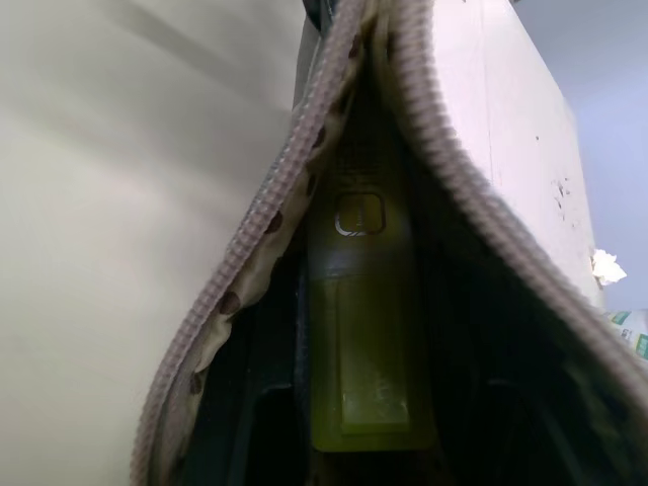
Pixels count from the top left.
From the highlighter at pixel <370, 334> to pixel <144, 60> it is 13.3 centimetres.
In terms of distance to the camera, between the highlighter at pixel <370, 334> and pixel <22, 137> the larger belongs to pixel <22, 137>.
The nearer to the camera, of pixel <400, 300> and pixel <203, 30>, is pixel <400, 300>.
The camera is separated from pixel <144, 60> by 14.4 centimetres.
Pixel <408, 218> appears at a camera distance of 7.3 centimetres.
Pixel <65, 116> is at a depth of 12.1 centimetres.
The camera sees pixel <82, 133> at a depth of 12.4 centimetres.
